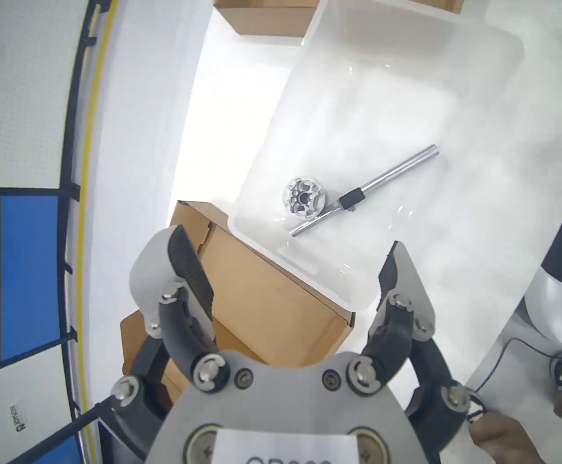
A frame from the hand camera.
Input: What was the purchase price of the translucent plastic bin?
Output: The price of the bin cannot be determined from the photo.
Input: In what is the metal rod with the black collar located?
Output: In the translucent plastic bin
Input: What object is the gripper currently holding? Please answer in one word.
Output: Nothing
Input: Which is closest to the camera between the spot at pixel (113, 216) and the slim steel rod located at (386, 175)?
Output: slim steel rod located at (386, 175)
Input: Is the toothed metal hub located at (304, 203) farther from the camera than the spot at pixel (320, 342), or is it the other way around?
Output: spot at pixel (320, 342)
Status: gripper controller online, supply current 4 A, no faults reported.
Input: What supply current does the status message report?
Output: The status message reports a supply current of 4 A.
